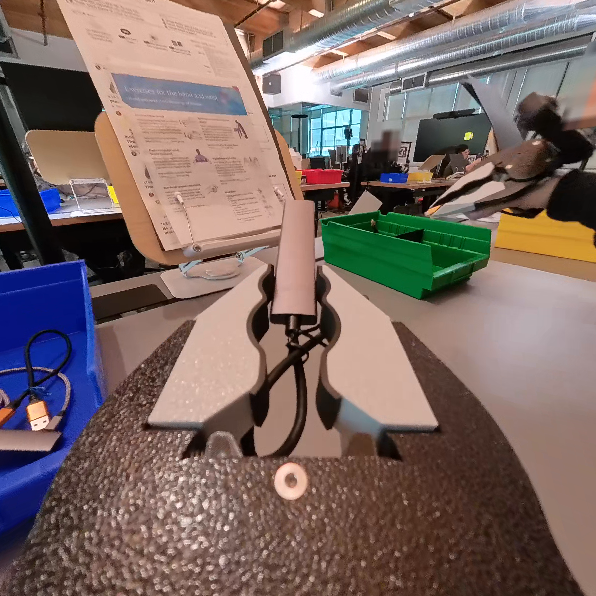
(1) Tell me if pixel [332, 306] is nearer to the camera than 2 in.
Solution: no
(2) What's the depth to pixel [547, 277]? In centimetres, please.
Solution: ~57.6 cm
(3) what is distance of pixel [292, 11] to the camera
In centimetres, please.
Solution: ~465.2 cm
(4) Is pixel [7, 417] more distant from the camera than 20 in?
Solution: no
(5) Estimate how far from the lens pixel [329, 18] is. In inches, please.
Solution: ~151.0 in
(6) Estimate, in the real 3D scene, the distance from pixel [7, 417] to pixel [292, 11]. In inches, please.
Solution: ~265.2 in
